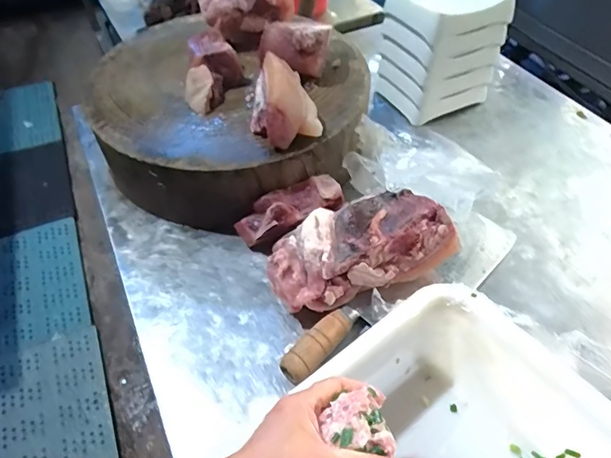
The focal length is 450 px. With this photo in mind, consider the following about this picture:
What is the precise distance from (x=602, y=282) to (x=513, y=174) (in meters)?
0.190

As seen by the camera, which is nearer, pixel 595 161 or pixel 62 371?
pixel 595 161

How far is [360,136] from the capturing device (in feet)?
2.067

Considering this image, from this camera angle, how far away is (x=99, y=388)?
1.233 meters

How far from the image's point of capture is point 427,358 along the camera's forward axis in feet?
1.552

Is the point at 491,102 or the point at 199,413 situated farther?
the point at 491,102

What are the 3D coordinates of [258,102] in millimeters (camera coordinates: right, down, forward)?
(-60, -160, 569)

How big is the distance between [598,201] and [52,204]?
1690mm

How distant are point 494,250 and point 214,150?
375mm

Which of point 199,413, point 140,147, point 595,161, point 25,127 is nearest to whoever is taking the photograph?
point 199,413

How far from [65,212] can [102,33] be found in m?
0.647

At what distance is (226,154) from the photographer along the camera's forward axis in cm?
55.2

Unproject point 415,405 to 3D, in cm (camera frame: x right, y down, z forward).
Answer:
(11.0, 17.6, 44.9)

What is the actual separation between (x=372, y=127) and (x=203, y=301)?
0.336 metres

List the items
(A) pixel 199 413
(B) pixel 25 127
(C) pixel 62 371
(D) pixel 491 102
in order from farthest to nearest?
1. (B) pixel 25 127
2. (C) pixel 62 371
3. (D) pixel 491 102
4. (A) pixel 199 413

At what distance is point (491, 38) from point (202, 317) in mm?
580

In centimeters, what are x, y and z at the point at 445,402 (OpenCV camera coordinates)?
(14.1, 17.4, 45.4)

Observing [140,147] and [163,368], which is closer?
[163,368]

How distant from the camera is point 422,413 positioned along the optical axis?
44.7 centimetres

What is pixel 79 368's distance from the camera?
4.144 feet

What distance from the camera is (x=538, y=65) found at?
5.259 ft

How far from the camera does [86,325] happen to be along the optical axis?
135.5 centimetres

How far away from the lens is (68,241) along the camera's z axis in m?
1.545
